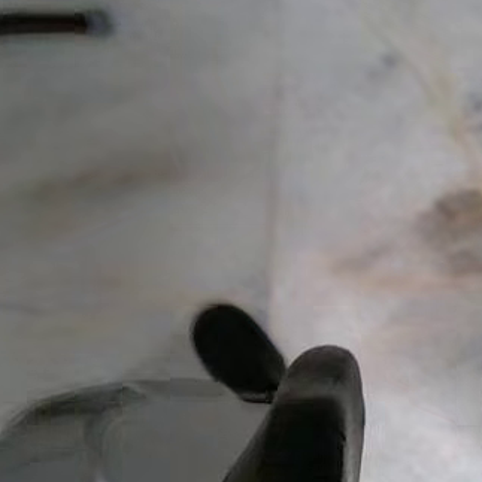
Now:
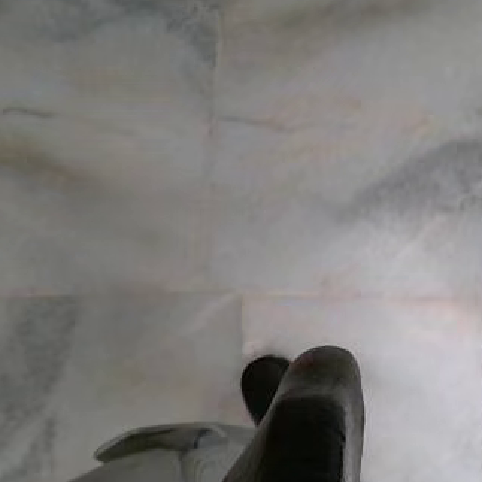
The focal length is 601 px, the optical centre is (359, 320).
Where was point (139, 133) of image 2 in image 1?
out of view
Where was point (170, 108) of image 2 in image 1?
out of view
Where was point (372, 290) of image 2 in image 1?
hidden
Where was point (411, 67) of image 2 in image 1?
[169, 240]
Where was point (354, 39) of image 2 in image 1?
[107, 212]
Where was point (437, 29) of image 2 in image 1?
[196, 197]
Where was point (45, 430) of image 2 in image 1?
out of view
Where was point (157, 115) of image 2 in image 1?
out of view
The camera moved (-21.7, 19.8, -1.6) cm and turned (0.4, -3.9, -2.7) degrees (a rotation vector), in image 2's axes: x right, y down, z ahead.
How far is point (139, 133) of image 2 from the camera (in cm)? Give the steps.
In image 1: out of view, so can't triangulate
Depth ≈ 68.4 cm
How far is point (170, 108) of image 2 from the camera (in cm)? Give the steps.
In image 1: out of view, so can't triangulate
Depth ≈ 68.6 cm
